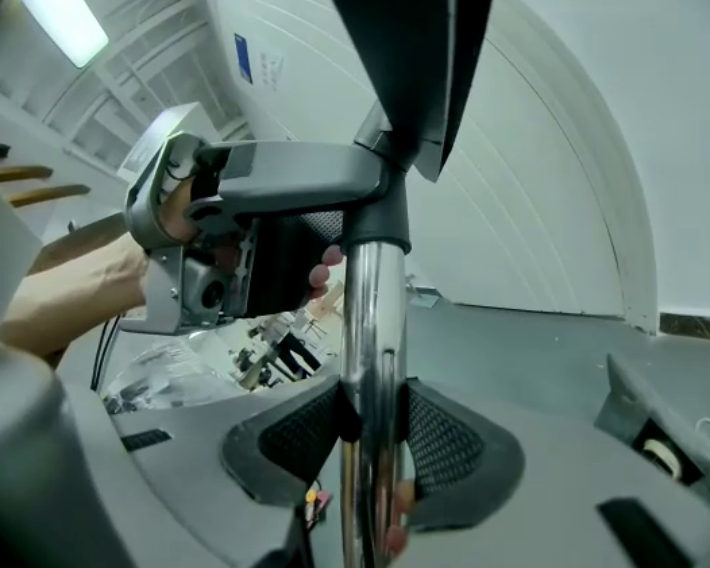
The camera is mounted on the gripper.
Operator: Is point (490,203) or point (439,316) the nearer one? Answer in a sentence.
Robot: Between point (490,203) and point (439,316), the one that comes first in depth is point (490,203).
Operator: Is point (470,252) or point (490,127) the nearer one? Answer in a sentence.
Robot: Between point (470,252) and point (490,127), the one that comes first in depth is point (490,127).
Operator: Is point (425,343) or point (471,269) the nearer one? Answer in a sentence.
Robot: Between point (425,343) and point (471,269), the one that comes first in depth is point (471,269).
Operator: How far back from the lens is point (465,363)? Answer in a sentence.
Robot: Along the camera's viewing axis, point (465,363) is 78.5 cm out.
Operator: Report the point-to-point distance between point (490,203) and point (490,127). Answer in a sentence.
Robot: The straight-line distance between point (490,203) and point (490,127) is 21.4 cm.
